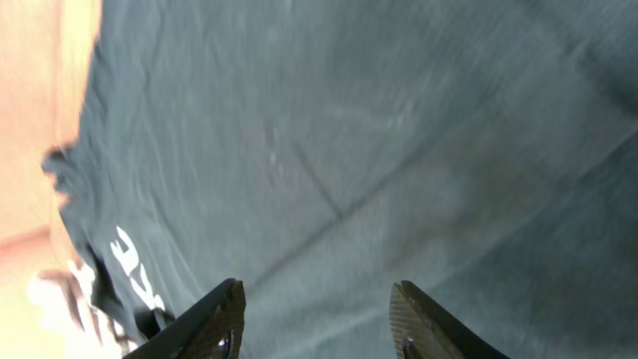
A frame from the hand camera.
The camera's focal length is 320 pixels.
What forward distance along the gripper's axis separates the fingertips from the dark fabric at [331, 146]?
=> Approximately 0.096 metres.
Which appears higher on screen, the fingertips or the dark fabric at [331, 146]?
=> The dark fabric at [331, 146].
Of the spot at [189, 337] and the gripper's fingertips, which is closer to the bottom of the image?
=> The spot at [189, 337].
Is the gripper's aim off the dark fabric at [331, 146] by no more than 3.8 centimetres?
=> yes
